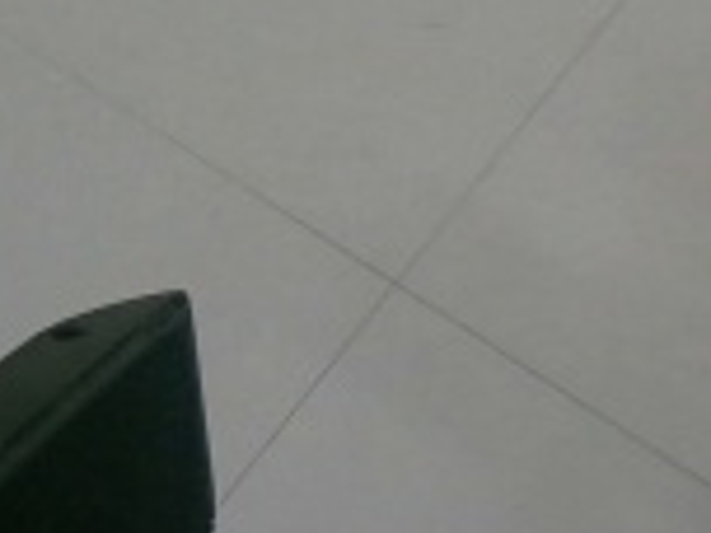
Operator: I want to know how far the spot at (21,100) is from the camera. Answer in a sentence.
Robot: I'd say 24.9 centimeters.
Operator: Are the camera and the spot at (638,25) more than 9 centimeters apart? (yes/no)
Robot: yes
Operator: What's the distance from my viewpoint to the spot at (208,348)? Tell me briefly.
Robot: Approximately 20.5 centimeters.
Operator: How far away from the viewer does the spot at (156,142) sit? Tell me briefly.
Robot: Estimated at 23.1 centimeters.
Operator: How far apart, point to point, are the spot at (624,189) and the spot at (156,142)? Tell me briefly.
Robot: Close to 10.1 centimeters.
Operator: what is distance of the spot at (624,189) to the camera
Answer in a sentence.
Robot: I'd say 18.8 centimeters.
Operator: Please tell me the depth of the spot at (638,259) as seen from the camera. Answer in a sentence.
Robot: Its depth is about 18.0 centimeters.
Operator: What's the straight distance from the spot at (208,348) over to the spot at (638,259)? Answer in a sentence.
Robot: The distance is about 8.3 centimeters.
